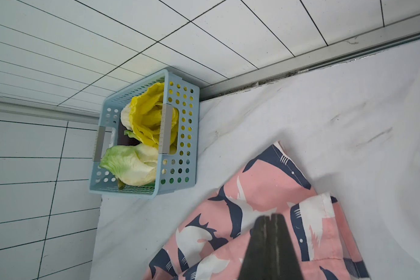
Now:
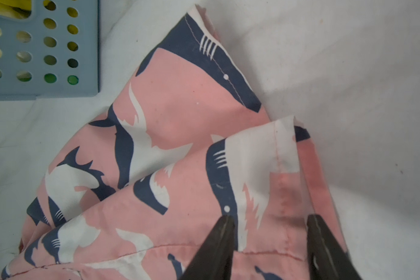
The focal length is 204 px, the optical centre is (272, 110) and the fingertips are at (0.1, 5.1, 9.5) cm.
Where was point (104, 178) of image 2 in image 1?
[216, 233]
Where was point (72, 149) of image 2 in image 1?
[196, 215]
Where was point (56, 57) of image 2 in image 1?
[182, 169]
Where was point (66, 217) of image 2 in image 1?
[188, 261]
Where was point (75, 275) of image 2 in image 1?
out of view
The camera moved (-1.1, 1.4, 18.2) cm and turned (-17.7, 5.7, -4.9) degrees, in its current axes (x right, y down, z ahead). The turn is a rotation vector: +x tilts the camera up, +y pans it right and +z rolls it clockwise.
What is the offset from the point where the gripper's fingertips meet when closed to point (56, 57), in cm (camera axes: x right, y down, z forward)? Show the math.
Same point in image 1: (182, 169)
Lens distortion: small
Without the rotation = (182, 169) rotated by (17.7, -5.7, 4.9) degrees = (158, 97)
Disparity in x = 158 - 56 = 102 px
Pixels from centre = 158 - 272 = -114 px
Depth = (focal length * move right - pixels from centre * move ahead) / disparity = (204 * (-1.1) - (-114) * 18.2) / 102 = (-224.4 - (-2074.8)) / 102 = 1850.4 / 102 = 18.1 cm
Right of the camera ~ -19.2 cm
Down from the camera ~ -4.4 cm
Offset = (right, down, depth) - fingertips = (-19.2, -4.4, 18.1) - (0.1, 5.1, 9.5) = (-19.3, -9.5, 8.6) cm
Between the fingers? no
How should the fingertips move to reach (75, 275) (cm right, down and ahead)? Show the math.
Same point in image 1: out of view, so can't triangulate
Estimated depth ~ 20.0 cm
Right of the camera ~ -19.4 cm
Down from the camera ~ 15.2 cm
Offset = (right, down, depth) - fingertips = (-19.4, 15.2, 20.0) - (0.1, 5.1, 9.5) = (-19.5, 10.1, 10.5) cm
Between the fingers? no
